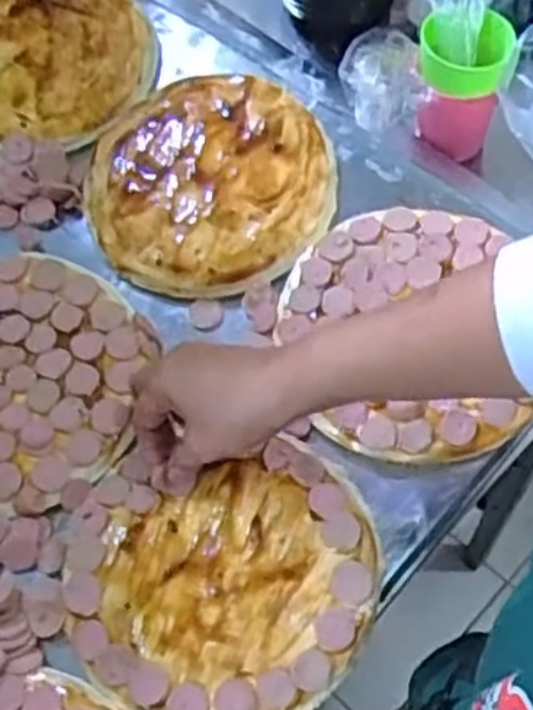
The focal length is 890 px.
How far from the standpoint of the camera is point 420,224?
666 millimetres

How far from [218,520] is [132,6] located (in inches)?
19.32

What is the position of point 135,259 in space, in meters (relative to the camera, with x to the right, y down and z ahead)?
(-0.099, -0.073, 0.691)

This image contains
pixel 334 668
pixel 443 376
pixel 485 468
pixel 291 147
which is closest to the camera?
pixel 443 376

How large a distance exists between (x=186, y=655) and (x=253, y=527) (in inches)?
3.49

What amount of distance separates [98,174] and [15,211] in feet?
0.25

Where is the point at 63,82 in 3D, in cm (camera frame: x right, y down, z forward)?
(-17.1, -23.0, 77.6)

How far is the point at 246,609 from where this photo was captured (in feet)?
1.79

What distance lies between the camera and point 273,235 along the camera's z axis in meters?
0.68

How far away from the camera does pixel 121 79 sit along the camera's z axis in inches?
30.37

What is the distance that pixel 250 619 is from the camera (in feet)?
1.78

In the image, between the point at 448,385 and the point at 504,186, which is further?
the point at 504,186

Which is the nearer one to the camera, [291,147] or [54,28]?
[291,147]

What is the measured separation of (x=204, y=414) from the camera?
52.1 centimetres

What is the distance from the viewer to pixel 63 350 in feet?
2.14

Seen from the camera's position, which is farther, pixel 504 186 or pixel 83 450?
pixel 504 186

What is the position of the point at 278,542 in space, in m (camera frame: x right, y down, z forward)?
(0.007, 0.119, 0.560)

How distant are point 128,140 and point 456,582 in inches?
37.04

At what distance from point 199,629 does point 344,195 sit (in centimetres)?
35.6

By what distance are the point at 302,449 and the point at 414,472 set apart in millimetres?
79

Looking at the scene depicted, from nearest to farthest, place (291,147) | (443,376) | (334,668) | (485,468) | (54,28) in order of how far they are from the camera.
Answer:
(443,376) < (334,668) < (485,468) < (291,147) < (54,28)

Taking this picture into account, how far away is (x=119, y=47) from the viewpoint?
0.79m

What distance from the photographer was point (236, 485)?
23.23 inches
